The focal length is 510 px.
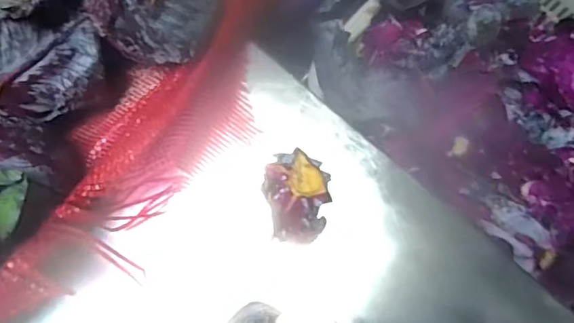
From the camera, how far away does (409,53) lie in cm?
66.9

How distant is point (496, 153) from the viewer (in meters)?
0.582

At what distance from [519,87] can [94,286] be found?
555 mm

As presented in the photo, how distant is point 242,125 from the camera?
490 mm

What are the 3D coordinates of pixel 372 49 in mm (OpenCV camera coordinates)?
(117, -152, 700)

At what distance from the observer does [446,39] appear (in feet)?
2.151

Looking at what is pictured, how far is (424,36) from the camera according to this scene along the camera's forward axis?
0.657 meters

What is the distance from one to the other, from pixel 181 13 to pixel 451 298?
333 millimetres

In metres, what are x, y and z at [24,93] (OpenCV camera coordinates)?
(-0.215, -0.055, 0.421)

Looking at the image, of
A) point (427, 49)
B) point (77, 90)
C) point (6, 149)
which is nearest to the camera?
point (6, 149)

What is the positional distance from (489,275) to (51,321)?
396mm

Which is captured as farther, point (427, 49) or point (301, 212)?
point (427, 49)

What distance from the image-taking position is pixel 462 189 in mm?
576

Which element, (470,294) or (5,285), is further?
(470,294)

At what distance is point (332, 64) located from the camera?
69.2cm

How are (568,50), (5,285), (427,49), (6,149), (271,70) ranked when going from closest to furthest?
(5,285) → (6,149) → (271,70) → (427,49) → (568,50)

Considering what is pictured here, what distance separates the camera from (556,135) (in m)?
0.620

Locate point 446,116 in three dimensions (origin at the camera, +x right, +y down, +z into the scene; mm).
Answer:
(193, -55, 622)

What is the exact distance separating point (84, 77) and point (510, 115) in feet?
1.536

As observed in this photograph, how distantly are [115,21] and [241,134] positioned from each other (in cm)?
14.8

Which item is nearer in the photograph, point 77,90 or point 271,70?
point 77,90

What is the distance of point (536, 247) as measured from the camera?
0.538 metres

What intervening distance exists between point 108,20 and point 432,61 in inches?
16.53
